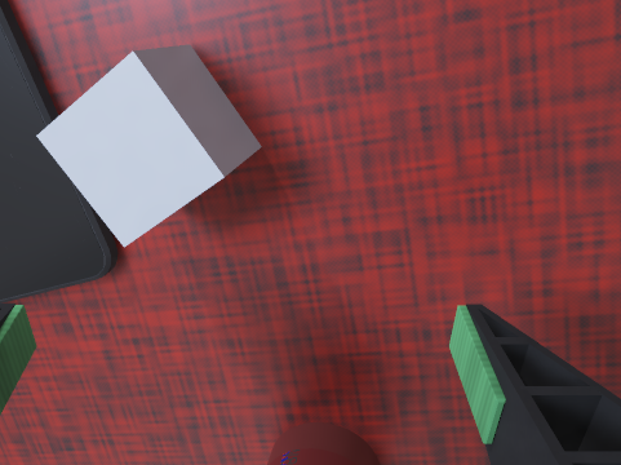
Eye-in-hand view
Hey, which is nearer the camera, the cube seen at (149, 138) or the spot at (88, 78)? the cube seen at (149, 138)
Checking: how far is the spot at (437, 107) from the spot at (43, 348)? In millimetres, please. around 185 millimetres
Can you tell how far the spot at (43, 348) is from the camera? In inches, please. around 9.3 inches
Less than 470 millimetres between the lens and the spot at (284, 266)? yes
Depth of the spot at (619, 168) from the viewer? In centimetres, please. around 17.1 centimetres
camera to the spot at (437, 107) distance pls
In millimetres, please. around 174 millimetres
